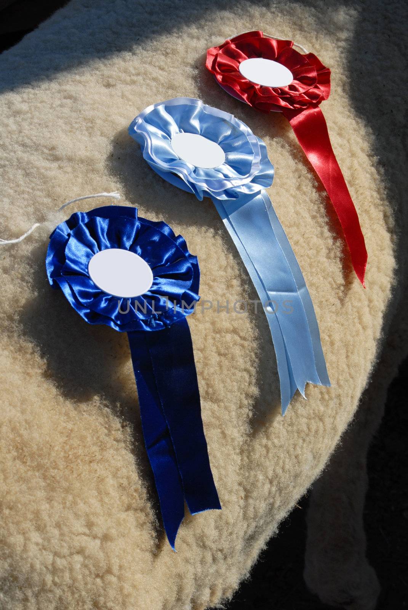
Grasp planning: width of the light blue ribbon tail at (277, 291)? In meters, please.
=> Maybe 0.034 m.
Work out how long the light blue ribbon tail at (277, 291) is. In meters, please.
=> Probably 0.152 m.
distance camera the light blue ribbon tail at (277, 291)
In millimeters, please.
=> Looks like 667 mm.
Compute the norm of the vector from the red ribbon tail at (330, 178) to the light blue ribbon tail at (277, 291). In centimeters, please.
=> Straight line: 12.3 cm.
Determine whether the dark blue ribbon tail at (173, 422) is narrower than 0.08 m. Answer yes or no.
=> Yes
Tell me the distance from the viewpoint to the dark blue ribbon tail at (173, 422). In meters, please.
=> Approximately 0.603 m.
